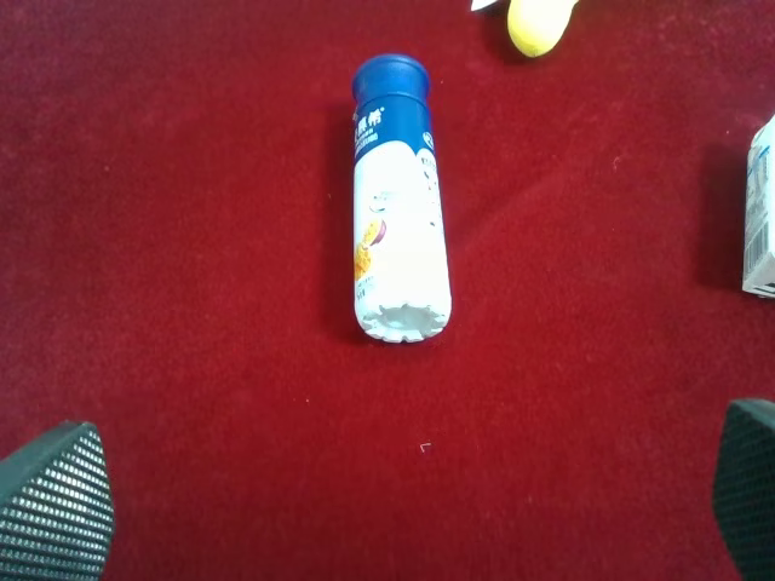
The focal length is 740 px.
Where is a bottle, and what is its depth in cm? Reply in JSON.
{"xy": [402, 272], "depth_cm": 36.4}
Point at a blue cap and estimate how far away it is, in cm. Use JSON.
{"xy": [383, 75], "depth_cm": 44.3}
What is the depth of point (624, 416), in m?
0.372
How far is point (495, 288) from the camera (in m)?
0.413
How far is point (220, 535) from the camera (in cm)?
34.7
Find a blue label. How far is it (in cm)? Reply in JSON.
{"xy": [391, 118], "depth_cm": 42.3}
